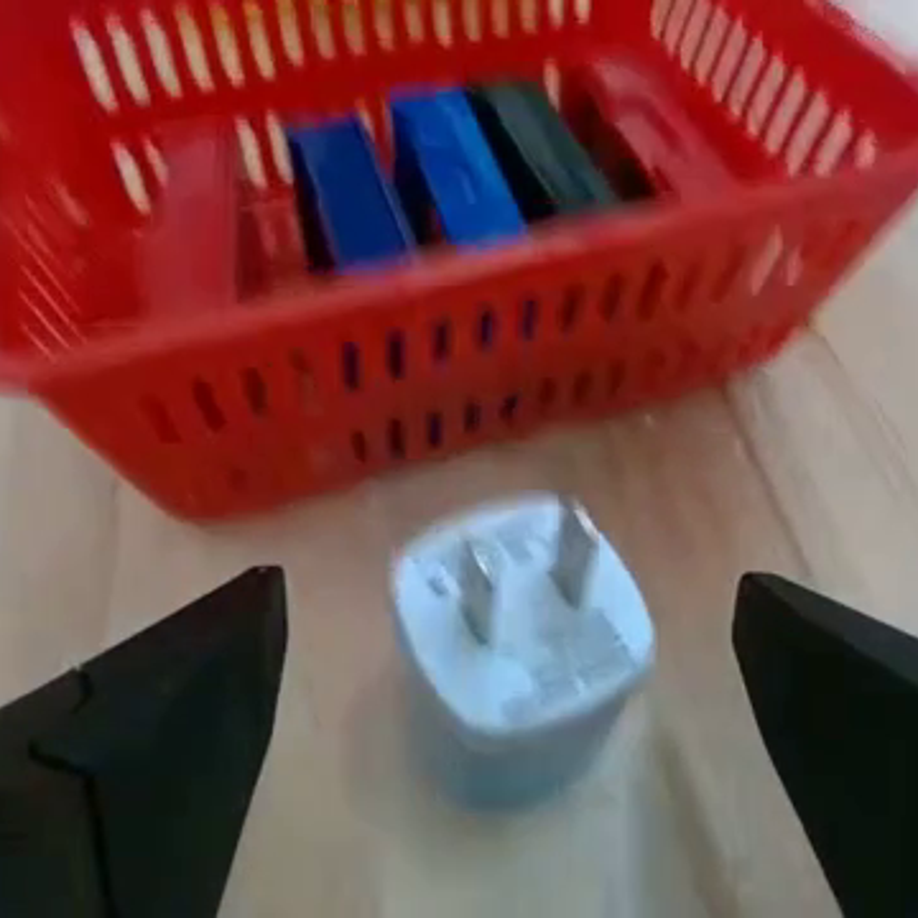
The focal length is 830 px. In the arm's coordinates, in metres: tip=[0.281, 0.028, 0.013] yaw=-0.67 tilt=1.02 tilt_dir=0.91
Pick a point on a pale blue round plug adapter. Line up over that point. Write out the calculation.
Pale blue round plug adapter: pixel (516, 636)
Where the gripper would land: (515, 604)
Offset right in the picture ~ -0.001 m
Offset up in the picture ~ -0.006 m
Picture right, in the arm's axes = (cos(yaw), sin(yaw)) = (cos(-0.67), sin(-0.67)) = (0.784, -0.621)
Picture up, in the arm's axes = (-sin(yaw), cos(yaw)) = (0.621, 0.784)
Move = offset right * picture right + offset up * picture up = -0.001 * (0.784, -0.621) + (-0.006) * (0.621, 0.784) = (-0.005, -0.004) m
Goal = tip + move = (0.281, 0.028) + (-0.005, -0.004) = (0.276, 0.024) m
Distance to move = sqrt((-0.005)**2 + (-0.004)**2) = 0.006 m
Lined up to begin with (within 0.02 m)? 0.006 < 0.02, so yes
